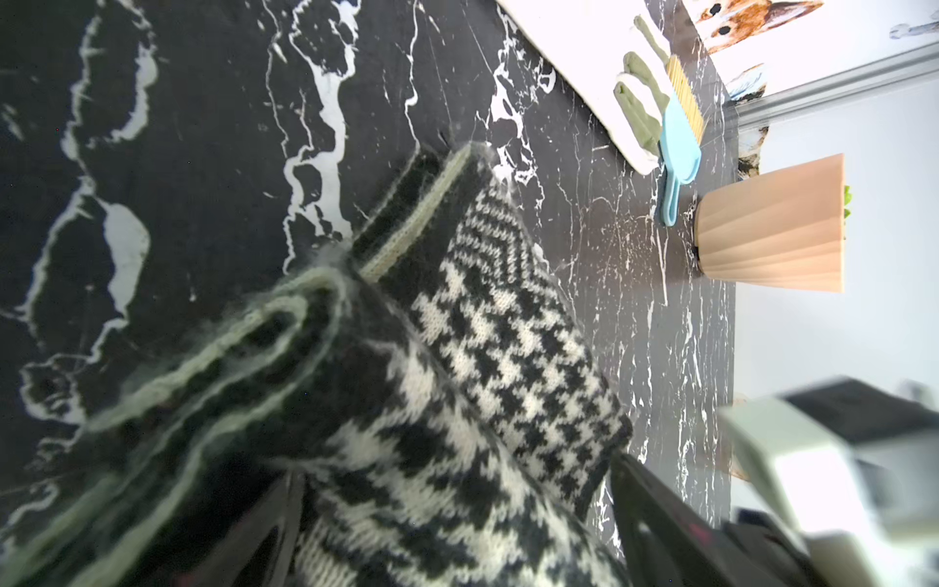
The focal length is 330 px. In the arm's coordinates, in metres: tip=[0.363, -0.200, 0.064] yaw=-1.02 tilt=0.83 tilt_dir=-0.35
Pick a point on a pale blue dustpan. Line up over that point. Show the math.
Pale blue dustpan: pixel (680, 143)
Spot straight below the gripper: (376, 419)
Error right in the picture: about 0.336 m
Error up in the picture: about 0.194 m
Picture right, in the arm's axes = (cos(yaw), sin(yaw)) = (cos(-1.02), sin(-1.02)) = (0.523, -0.852)
Picture up, in the arm's axes = (-sin(yaw), cos(yaw)) = (0.852, 0.523)
Move = error right * picture right + error up * picture up = 0.336 * (0.523, -0.852) + 0.194 * (0.852, 0.523) = (0.341, -0.185) m
Target = tip + move = (0.363, -0.200) + (0.341, -0.185) = (0.704, -0.385) m
Distance to move = sqrt(0.341^2 + (-0.185)^2) = 0.388 m
Lined up to begin with (within 0.02 m)? 0.388 >= 0.02, so no
